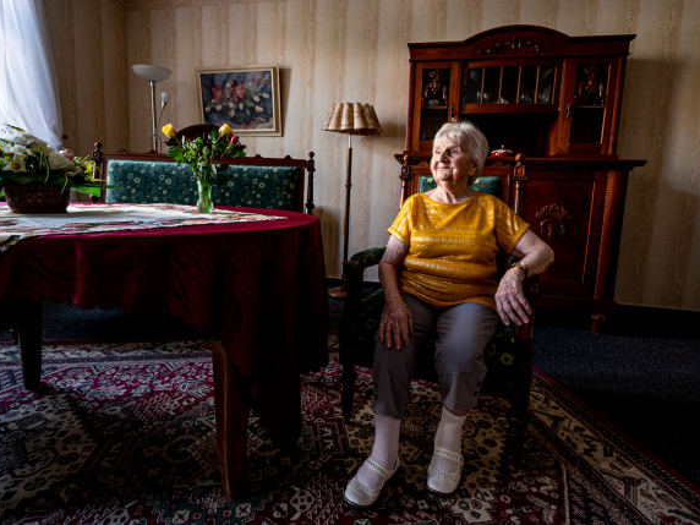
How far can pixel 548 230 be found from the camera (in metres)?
3.05

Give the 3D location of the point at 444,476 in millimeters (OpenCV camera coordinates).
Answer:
(279, 630, 1299)

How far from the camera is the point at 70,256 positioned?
3.09 feet

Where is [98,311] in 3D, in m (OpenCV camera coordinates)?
(-1.76, 0.34, 3.03)

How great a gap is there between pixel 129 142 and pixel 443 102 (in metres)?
3.18

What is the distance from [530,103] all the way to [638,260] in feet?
5.21

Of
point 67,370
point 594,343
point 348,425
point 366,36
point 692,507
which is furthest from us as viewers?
point 366,36

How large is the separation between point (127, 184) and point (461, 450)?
2521 millimetres

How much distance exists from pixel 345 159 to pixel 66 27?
260cm

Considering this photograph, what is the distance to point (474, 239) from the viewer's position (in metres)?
1.44

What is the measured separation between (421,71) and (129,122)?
3005 millimetres

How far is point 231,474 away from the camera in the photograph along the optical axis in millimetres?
1202

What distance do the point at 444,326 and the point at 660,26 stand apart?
11.7 ft

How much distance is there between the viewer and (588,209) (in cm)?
297

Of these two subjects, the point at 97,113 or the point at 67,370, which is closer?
the point at 67,370

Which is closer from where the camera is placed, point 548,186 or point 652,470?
point 652,470

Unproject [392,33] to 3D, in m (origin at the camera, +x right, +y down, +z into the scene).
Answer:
(0.37, -2.02, 3.89)

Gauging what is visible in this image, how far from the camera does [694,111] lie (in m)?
3.44

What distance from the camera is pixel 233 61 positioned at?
4231mm

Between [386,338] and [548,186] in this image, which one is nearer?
[386,338]

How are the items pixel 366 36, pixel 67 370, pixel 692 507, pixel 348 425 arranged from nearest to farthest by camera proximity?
1. pixel 692 507
2. pixel 348 425
3. pixel 67 370
4. pixel 366 36

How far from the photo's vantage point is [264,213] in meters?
1.73

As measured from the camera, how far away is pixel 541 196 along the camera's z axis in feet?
9.95
